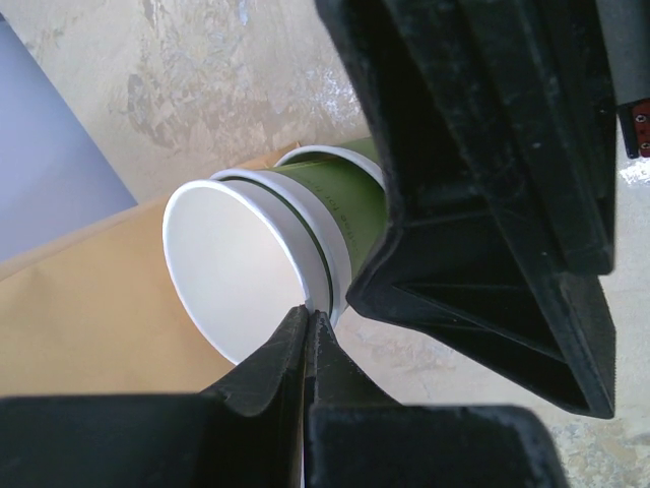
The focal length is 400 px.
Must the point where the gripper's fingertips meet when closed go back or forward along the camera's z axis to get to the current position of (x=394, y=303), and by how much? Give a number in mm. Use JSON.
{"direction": "back", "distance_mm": 31}

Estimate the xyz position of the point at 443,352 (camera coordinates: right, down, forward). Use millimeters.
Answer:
(100, 94, 352)

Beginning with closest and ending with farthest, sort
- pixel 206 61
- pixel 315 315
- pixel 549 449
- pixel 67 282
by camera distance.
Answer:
1. pixel 549 449
2. pixel 315 315
3. pixel 67 282
4. pixel 206 61

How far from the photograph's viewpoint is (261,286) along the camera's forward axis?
18.6cm

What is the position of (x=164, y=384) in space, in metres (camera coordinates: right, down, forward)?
(-0.080, 0.065, 0.187)

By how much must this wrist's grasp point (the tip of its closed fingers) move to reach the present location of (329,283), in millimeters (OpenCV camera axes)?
(7, -11, 3)

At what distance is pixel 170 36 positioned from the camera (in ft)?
1.095

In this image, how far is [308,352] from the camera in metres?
0.099

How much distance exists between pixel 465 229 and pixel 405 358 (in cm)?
32.1

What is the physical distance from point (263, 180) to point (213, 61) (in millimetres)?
226

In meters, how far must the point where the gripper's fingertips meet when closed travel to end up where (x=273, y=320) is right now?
0.040

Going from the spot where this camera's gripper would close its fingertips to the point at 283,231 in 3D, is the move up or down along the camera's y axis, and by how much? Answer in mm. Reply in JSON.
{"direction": "up", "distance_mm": 30}

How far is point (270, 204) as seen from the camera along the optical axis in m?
0.144

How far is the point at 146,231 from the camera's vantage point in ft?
0.647

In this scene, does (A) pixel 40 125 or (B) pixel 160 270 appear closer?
(B) pixel 160 270

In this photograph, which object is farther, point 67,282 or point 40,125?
point 40,125

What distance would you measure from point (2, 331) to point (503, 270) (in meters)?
0.170

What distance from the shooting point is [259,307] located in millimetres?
186

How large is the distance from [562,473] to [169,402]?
3.2 centimetres

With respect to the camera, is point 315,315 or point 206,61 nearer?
point 315,315

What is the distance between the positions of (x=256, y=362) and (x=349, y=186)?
107 millimetres

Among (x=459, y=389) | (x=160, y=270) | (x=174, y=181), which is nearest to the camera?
(x=160, y=270)

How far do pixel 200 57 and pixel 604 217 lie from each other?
13.79 inches

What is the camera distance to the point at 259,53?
30.5 cm

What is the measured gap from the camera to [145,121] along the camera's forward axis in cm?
39.0

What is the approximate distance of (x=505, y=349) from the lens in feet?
0.335

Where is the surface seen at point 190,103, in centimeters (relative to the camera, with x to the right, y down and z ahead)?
(-12.7, -13.0, 35.6)
